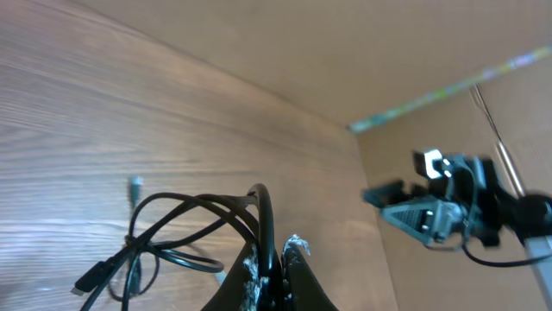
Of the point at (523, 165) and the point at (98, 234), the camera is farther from the point at (523, 165).
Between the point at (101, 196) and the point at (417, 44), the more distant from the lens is the point at (417, 44).
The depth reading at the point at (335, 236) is 82.6 cm.
